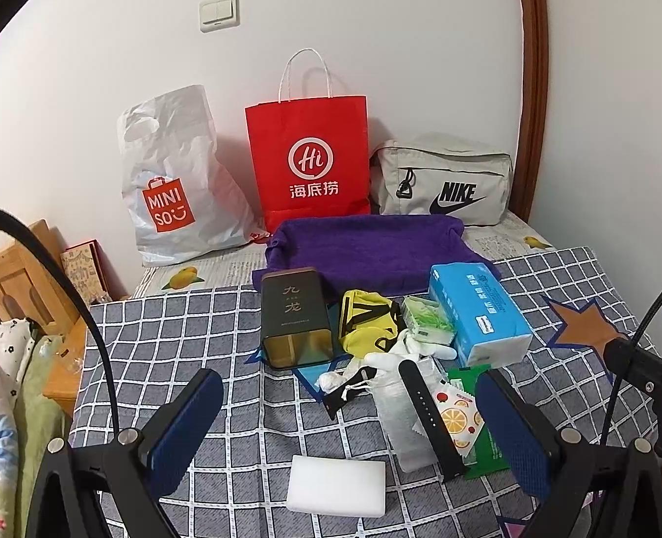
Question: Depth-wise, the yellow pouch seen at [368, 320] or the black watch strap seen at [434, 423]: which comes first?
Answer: black watch strap

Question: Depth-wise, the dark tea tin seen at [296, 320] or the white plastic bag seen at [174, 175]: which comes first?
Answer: dark tea tin

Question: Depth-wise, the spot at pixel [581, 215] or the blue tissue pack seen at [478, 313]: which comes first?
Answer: blue tissue pack seen at [478, 313]

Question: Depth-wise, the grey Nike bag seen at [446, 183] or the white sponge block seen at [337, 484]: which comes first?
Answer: white sponge block

